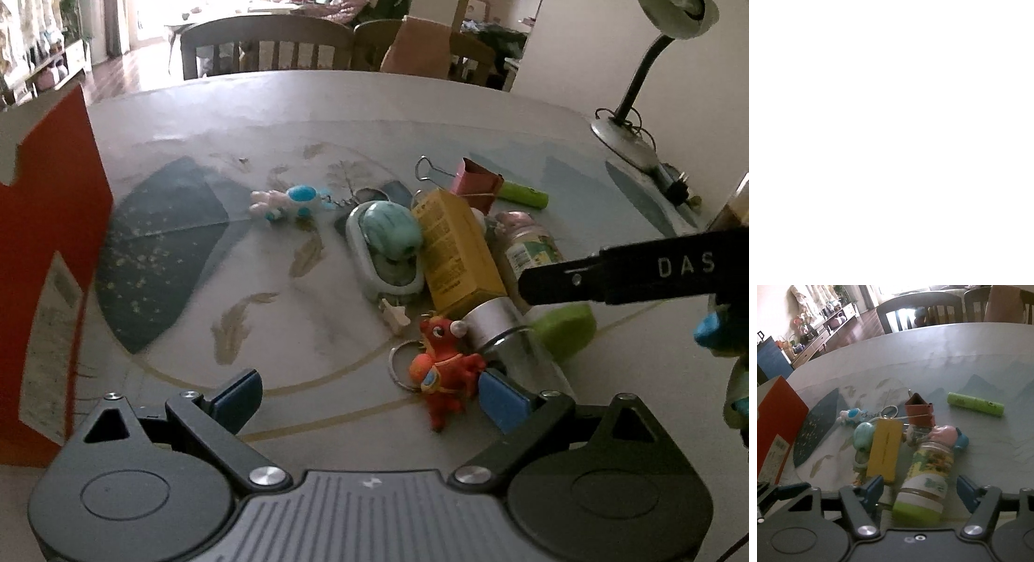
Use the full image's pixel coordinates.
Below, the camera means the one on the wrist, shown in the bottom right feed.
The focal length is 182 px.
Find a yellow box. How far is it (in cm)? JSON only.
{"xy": [884, 450], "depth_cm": 19.1}
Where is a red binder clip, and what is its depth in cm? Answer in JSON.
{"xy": [921, 411], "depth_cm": 20.4}
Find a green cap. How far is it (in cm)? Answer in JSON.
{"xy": [917, 512], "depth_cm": 13.7}
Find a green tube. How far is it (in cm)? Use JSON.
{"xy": [976, 404], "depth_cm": 23.1}
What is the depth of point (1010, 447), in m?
0.201
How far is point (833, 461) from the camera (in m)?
0.248
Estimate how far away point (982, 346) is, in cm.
33.0
